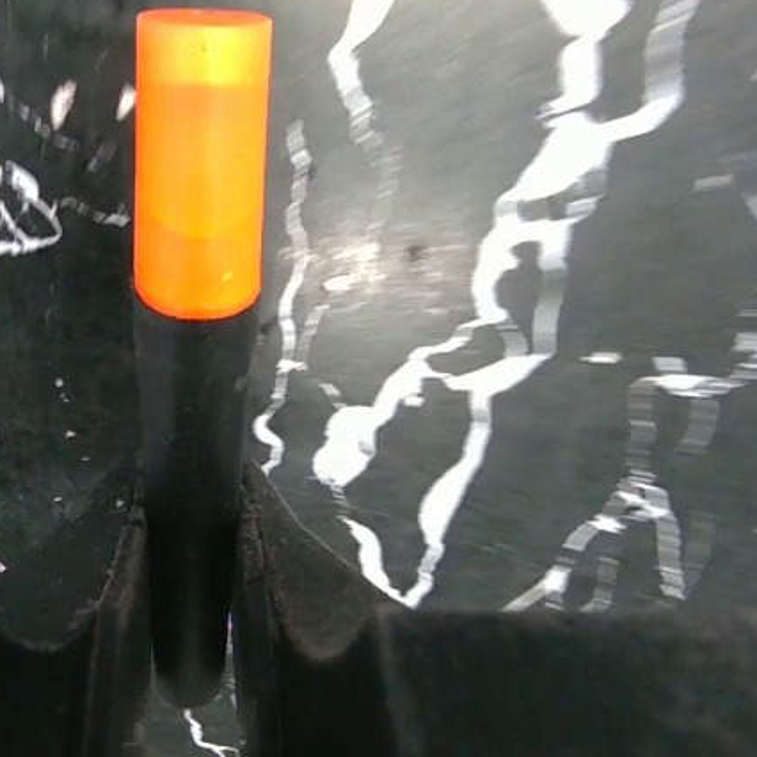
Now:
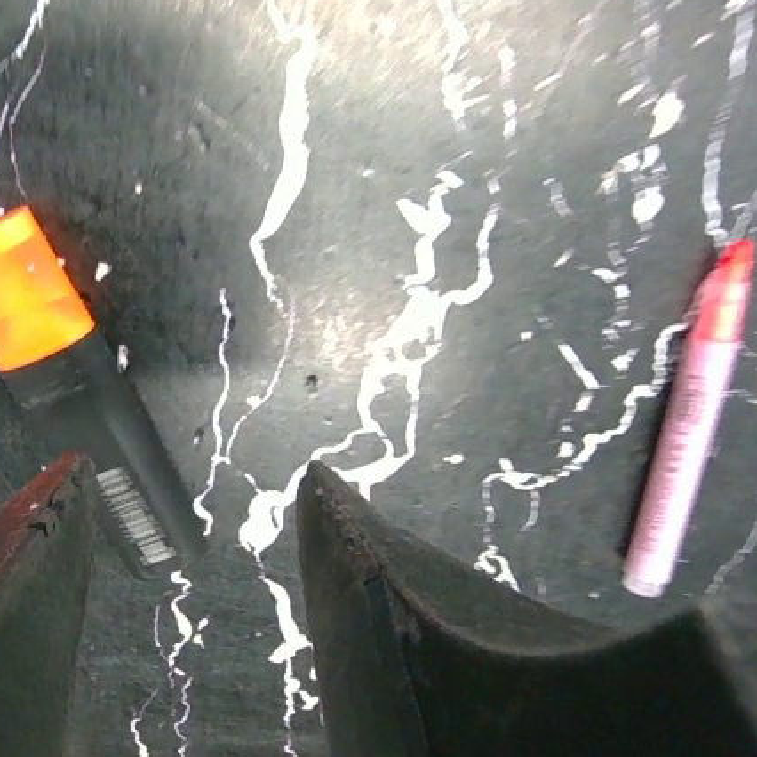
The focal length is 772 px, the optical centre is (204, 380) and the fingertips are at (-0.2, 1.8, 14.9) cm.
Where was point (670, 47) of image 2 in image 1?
out of view
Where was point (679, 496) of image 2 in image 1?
out of view
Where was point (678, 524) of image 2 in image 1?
out of view
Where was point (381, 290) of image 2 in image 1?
[512, 121]
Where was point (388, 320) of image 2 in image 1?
[521, 165]
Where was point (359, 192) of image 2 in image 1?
out of view
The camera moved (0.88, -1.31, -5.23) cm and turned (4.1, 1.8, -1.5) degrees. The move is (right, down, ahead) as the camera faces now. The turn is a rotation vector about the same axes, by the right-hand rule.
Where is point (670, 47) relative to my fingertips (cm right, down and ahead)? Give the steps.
Same point in image 1: out of view, so can't triangulate
Depth by eye ~ 18.0 cm
Right of the camera ~ 11.0 cm
Down from the camera ~ -7.9 cm
From the fingertips = (right, down, depth) - fingertips = (11.0, -7.9, 18.0) - (-0.2, 1.8, 14.9) = (11.2, -9.7, 3.1) cm
Between the fingers? no
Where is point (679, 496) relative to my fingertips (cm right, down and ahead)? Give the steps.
Same point in image 1: out of view, so can't triangulate
Depth by eye ~ 21.5 cm
Right of the camera ~ 13.4 cm
Down from the camera ~ 3.3 cm
From the fingertips = (right, down, depth) - fingertips = (13.4, 3.3, 21.5) - (-0.2, 1.8, 14.9) = (13.6, 1.5, 6.6) cm
Between the fingers? no
